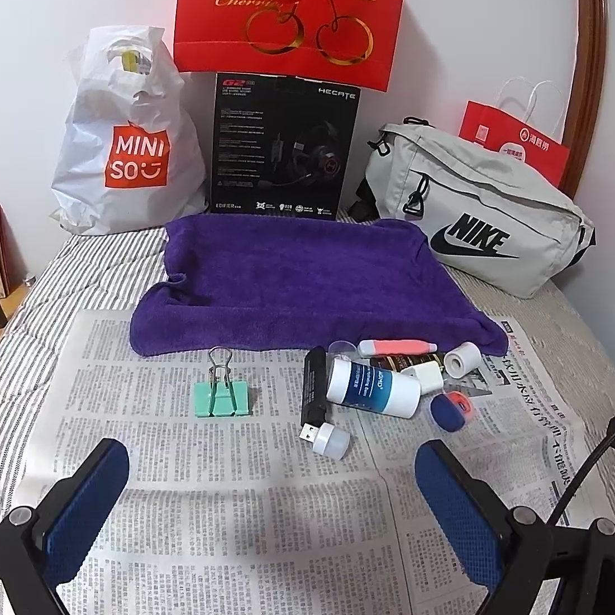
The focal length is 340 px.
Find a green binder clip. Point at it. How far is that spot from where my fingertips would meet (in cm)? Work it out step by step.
Where the fingertips would meet: pixel (272, 433), depth: about 13.1 cm
Green binder clip: pixel (217, 398), depth: about 26.2 cm
Forward = object depth - fingertip depth = 26.2 - 13.1 = 13.1 cm
Right of the fingertips: about -4.3 cm
Down from the fingertips: about 0.7 cm
Distance = sqrt(forward^2 + right^2 + down^2) = sqrt(13.1^2 + (-4.3)^2 + 0.7^2) = 13.8 cm
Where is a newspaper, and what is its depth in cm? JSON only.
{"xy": [244, 554], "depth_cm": 18.3}
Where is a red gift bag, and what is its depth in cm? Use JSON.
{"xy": [487, 125], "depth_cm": 42.2}
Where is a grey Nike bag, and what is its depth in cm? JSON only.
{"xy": [493, 219], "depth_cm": 40.8}
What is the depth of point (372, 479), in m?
0.23
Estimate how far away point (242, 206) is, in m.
0.52
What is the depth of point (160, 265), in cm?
40.9
